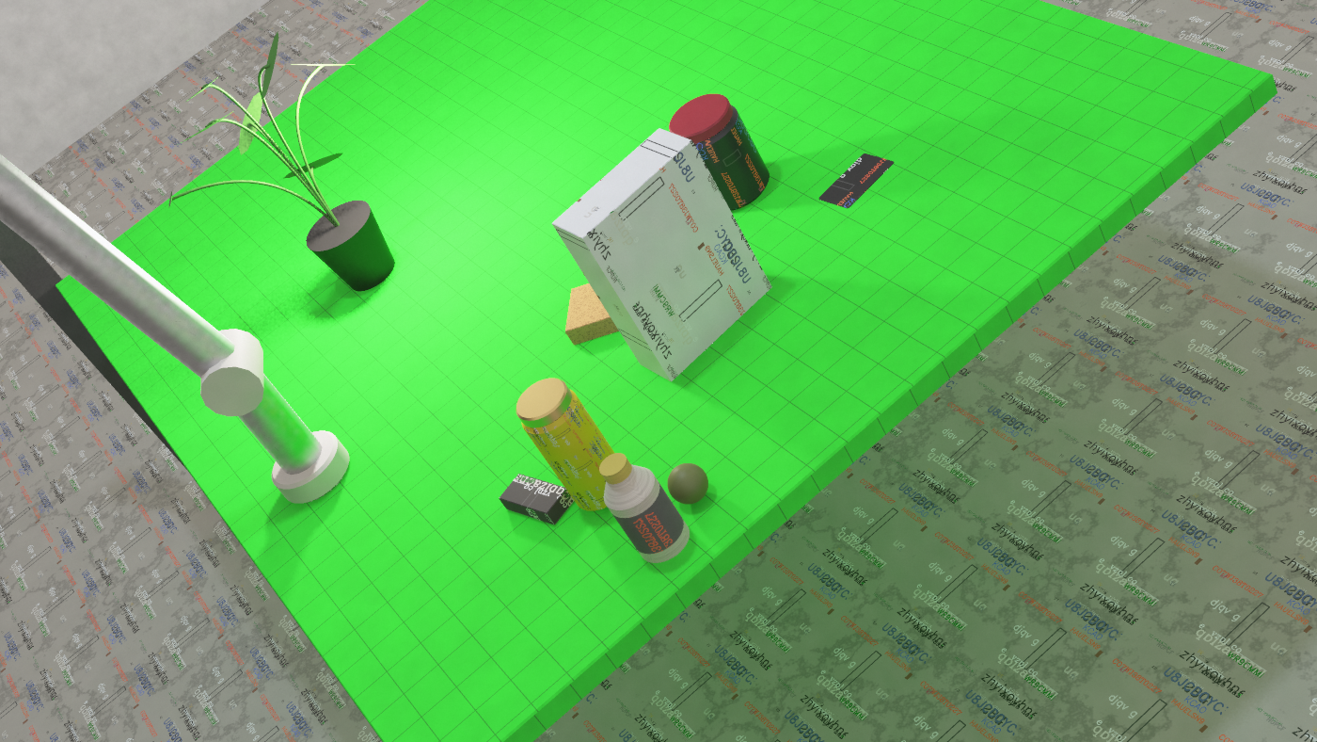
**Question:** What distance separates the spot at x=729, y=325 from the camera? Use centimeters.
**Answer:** 207 centimetres from the camera.

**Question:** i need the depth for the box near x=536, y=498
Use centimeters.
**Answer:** It's about 198 centimetres away.

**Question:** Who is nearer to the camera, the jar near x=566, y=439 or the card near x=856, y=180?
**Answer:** I'd say the jar.

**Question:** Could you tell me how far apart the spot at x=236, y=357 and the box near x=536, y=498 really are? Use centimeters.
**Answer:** About 40 centimetres.

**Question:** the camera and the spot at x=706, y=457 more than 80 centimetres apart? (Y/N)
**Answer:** Y

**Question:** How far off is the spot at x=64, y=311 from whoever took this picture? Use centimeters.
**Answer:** That's 303 centimetres.

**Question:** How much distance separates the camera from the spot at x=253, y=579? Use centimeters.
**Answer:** The camera is 321 centimetres from the spot at x=253, y=579.

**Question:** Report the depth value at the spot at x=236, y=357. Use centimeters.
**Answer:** It's 208 centimetres away.

